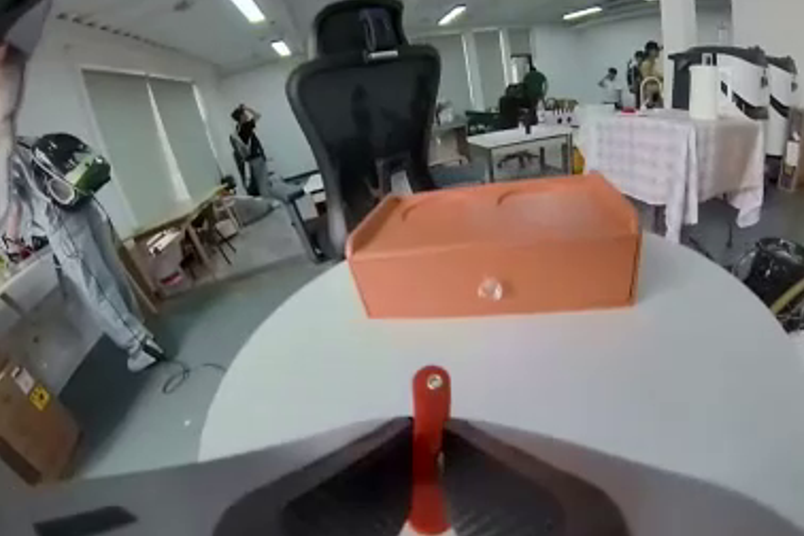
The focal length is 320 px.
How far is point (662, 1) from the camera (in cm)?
205.6
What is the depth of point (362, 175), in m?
0.967
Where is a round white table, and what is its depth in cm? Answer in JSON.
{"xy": [643, 362], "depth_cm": 19.2}
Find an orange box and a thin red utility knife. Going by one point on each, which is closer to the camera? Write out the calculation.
Orange box: pixel (496, 249), depth ~ 23.8 cm
Thin red utility knife: pixel (430, 454), depth ~ 9.8 cm
Comparison: 9.8 < 23.8
Closer: thin red utility knife
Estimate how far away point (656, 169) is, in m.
1.134
